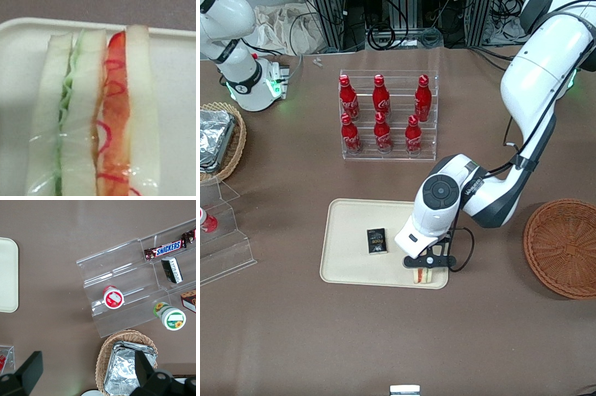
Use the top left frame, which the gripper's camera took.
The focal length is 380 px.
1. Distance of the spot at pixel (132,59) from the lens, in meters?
0.145 m.
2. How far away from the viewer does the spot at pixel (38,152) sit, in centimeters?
13.3 cm.
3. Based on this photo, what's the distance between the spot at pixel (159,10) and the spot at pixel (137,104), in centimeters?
11.8 cm.
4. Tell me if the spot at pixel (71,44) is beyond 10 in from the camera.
No.
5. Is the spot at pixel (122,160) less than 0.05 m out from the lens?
No.
